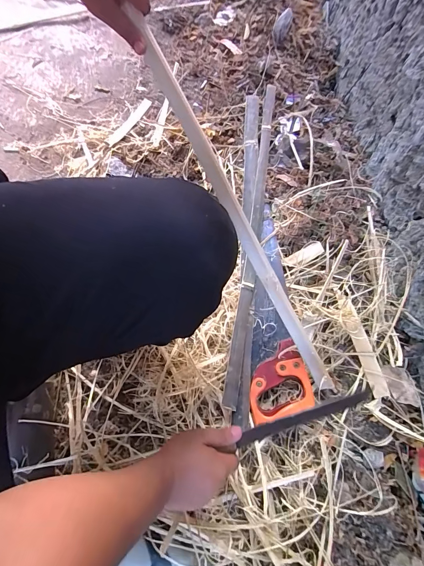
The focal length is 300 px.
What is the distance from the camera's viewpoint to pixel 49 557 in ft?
0.670

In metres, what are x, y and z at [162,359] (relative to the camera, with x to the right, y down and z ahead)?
(-0.101, 0.155, 0.614)

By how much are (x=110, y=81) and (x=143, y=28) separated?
0.637m

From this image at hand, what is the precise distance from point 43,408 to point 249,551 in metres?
0.413

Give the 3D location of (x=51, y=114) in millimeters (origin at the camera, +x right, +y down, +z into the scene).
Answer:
(-457, -479, 860)

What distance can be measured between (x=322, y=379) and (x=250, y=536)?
0.900ft

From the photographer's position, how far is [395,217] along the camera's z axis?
65.2 cm

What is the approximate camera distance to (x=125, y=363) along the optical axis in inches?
24.79

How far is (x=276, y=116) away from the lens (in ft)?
2.912

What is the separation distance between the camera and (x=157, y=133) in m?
0.866

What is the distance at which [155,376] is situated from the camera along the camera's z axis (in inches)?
23.40

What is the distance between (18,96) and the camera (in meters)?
0.876

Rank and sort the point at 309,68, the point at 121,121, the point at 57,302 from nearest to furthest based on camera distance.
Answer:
the point at 57,302
the point at 121,121
the point at 309,68

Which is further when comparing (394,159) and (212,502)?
(394,159)

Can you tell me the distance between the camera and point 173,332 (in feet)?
1.100

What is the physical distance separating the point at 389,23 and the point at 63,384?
3.612 ft

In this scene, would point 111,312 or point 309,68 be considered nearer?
point 111,312

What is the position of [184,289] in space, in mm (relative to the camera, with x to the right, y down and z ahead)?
(-29, 6, 318)

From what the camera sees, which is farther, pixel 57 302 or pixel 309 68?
pixel 309 68

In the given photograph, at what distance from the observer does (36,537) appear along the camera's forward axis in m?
0.209

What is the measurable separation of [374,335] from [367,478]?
0.803ft

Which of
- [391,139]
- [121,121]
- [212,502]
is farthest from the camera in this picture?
[121,121]

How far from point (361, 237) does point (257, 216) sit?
9.07 inches
